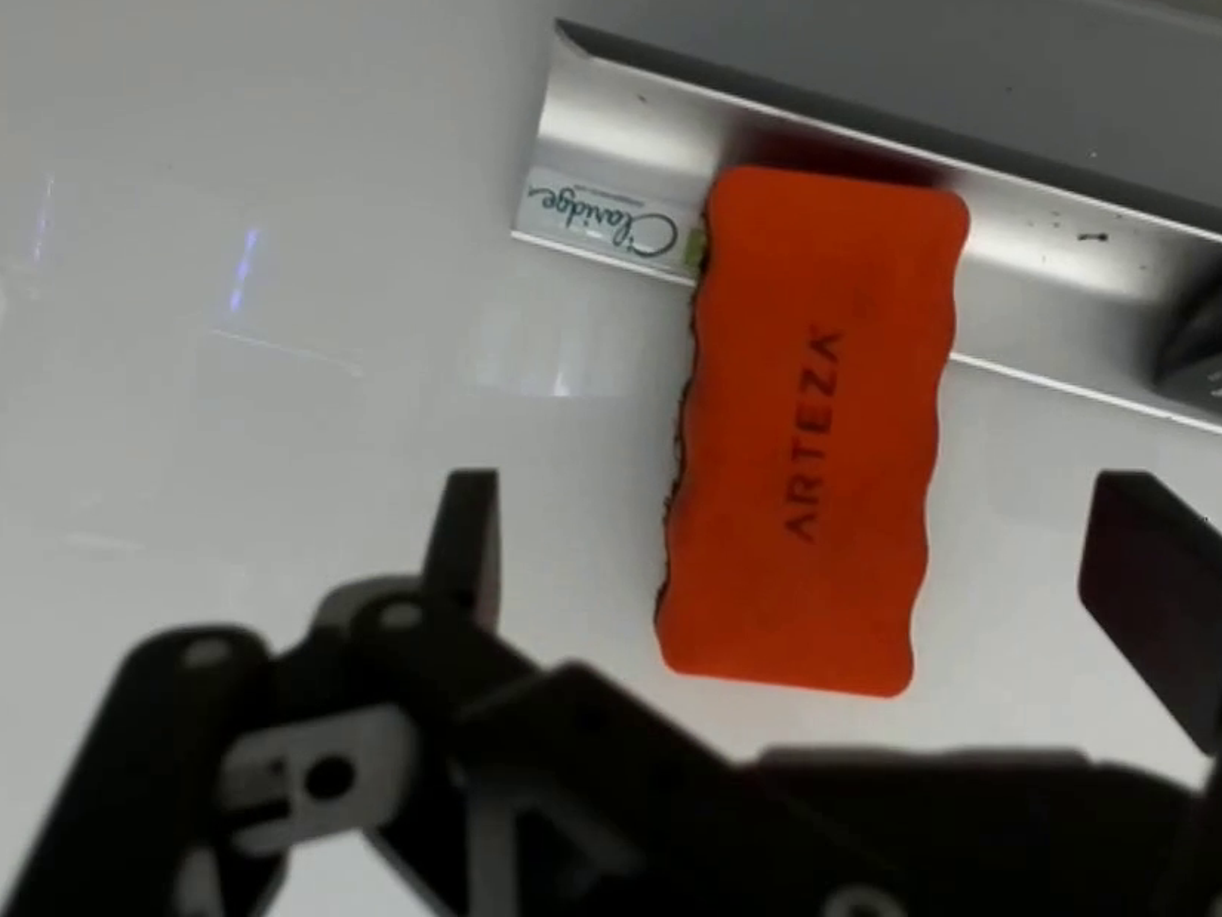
Suppose the duster seen at (815, 428) gets nudged to the left in the picture; would it end up more centred?
Answer: yes
Right or left: which direction should I push the duster seen at (815, 428) to widen its gap from the photo's centre line?
Answer: right
